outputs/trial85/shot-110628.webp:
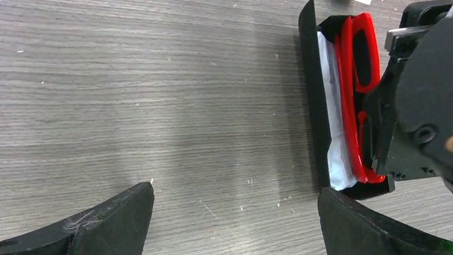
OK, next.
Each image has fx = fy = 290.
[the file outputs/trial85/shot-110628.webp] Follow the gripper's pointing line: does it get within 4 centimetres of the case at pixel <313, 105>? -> no
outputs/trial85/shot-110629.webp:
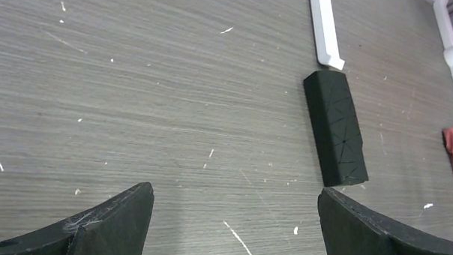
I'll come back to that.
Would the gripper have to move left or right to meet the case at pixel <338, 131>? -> right
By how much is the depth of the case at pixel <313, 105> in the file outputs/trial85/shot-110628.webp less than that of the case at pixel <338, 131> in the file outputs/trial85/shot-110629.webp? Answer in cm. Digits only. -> 13.6
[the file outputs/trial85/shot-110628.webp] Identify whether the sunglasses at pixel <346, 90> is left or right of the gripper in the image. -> right
